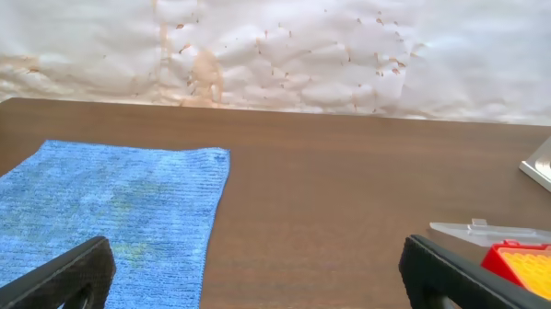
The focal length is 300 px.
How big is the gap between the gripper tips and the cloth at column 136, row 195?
The fingertips are 309 millimeters from the cloth at column 136, row 195.
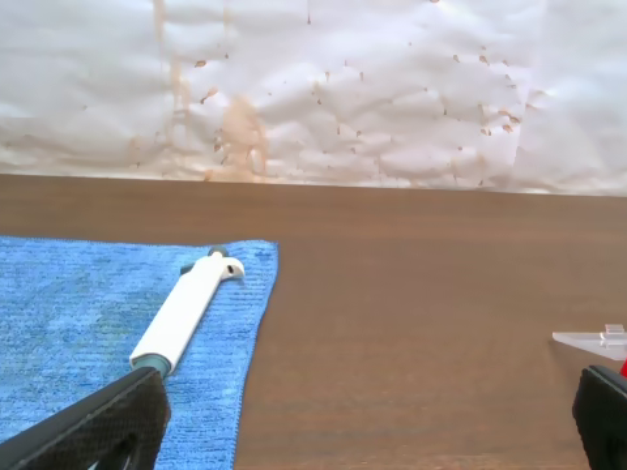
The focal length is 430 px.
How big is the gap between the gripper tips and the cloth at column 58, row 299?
The fingertips are 372 millimeters from the cloth at column 58, row 299.
